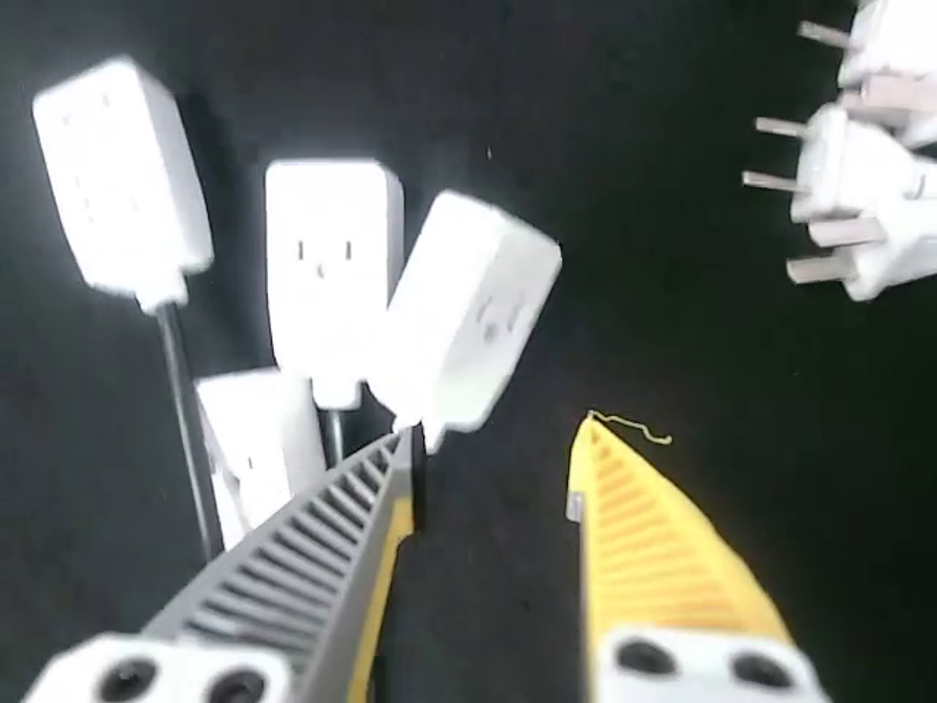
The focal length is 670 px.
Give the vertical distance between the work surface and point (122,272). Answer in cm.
2
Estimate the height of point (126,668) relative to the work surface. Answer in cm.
11
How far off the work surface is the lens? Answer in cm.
17
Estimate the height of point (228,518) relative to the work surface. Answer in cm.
2
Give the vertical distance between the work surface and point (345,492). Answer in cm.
6
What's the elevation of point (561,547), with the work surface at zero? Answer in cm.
0
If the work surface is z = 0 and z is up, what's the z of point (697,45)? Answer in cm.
0
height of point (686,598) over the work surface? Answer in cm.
8
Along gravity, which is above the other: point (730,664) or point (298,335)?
point (730,664)
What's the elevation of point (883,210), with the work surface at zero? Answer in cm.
2
